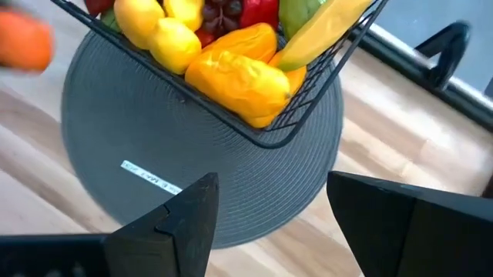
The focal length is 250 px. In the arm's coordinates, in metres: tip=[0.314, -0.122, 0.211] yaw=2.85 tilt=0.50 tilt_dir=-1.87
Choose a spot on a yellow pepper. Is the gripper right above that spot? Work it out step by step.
Yellow pepper: pixel (242, 83)
Going straight down, the gripper lands at: (258, 177)
Error right in the image: about -0.020 m
Error up in the image: about 0.090 m
Image right, in the arm's axes = (cos(yaw), sin(yaw)) = (cos(2.85), sin(2.85)) = (-0.958, 0.287)
Image up, in the arm's axes = (-sin(yaw), cos(yaw)) = (-0.287, -0.958)
Move = error right * image right + error up * image up = -0.020 * (-0.958, 0.287) + 0.090 * (-0.287, -0.958) = (-0.007, -0.092) m
New position = tip + move = (0.314, -0.122) + (-0.007, -0.092) = (0.307, -0.214) m
Length of the move = sqrt((-0.007)^2 + (-0.092)^2) = 0.092 m
Lined up (within 0.02 m)? 0.092 >= 0.02, so no
